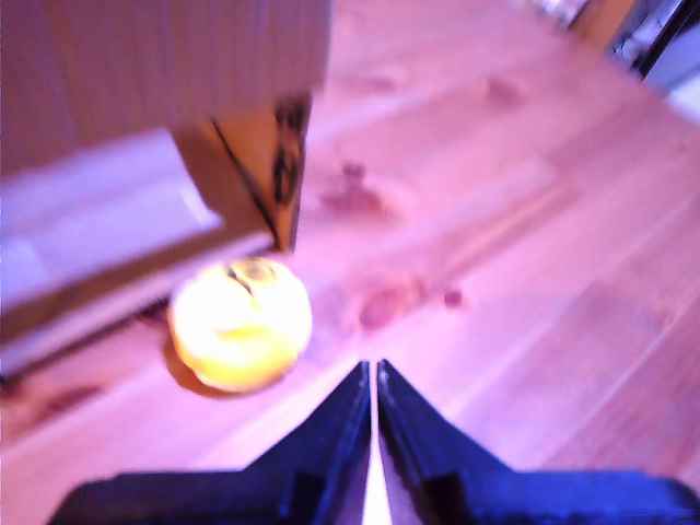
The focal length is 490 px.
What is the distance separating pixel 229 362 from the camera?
19.7 cm

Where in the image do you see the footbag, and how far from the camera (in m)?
[238,323], 0.196 m

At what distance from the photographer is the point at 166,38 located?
0.458 ft

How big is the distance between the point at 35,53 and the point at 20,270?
118 mm

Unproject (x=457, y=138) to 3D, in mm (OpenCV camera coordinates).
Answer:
(76, -94, 359)

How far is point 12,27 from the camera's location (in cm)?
11.3

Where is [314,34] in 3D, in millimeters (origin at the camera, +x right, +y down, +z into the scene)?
(-13, -80, 170)

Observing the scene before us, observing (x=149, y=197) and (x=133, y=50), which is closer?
(x=133, y=50)

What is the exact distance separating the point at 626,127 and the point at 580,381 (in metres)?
0.254

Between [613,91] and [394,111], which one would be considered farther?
[613,91]

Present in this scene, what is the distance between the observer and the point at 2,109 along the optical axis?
0.410 ft

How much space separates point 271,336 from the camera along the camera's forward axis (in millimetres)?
201

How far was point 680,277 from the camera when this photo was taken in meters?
0.315

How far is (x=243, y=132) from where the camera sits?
0.783ft

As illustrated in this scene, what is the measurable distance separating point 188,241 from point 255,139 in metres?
0.059

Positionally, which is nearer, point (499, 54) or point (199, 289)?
point (199, 289)

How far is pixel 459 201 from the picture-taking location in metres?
0.320

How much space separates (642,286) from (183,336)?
268 mm
